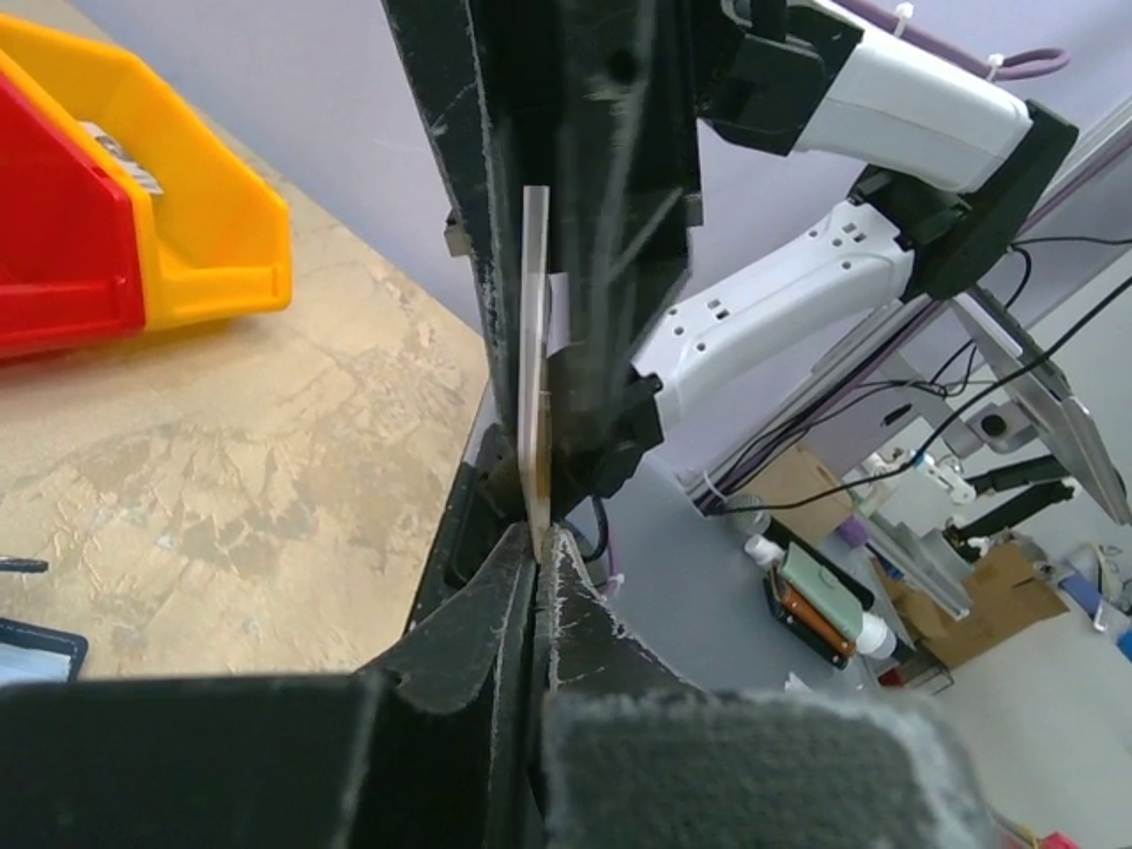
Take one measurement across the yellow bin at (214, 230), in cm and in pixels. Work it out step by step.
Real size ≈ 18.4 cm
Opposite edges: (87, 39), (243, 314)
Size in pixels = √((243 - 87)² + (314 - 39)²) = 316 px
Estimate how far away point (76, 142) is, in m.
0.33
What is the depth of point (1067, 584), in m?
2.53
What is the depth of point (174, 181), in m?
0.45
